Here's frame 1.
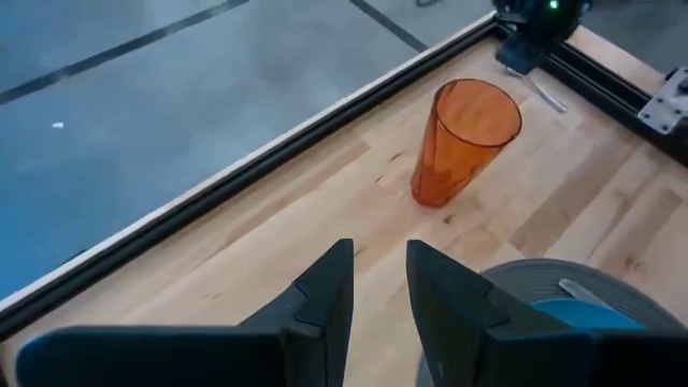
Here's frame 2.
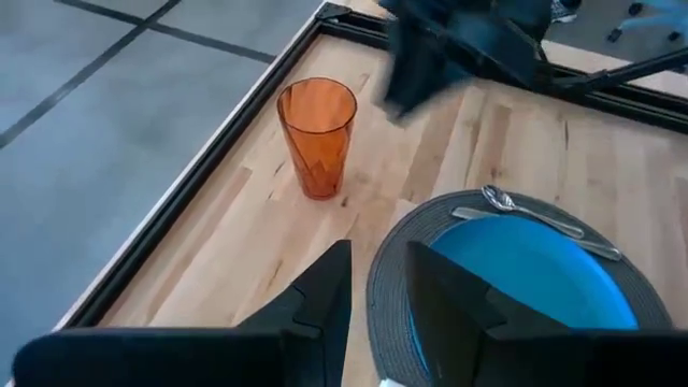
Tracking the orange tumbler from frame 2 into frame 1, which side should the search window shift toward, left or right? right
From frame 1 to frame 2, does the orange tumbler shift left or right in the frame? left
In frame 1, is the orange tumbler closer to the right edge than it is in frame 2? yes
